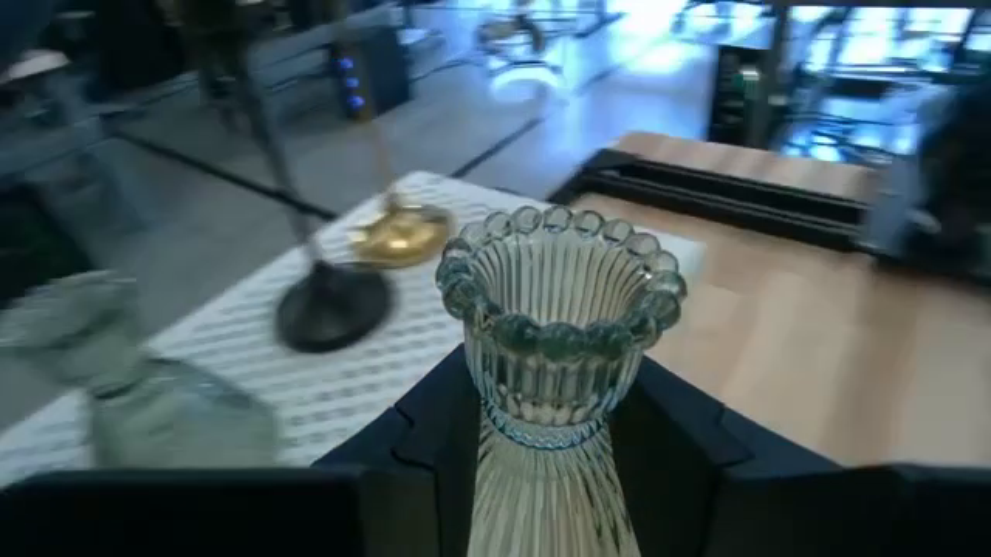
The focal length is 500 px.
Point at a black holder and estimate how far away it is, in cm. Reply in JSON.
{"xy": [335, 304], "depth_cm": 27.0}
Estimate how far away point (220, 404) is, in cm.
21.5
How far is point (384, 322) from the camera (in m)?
0.28
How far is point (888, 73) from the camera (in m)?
2.35
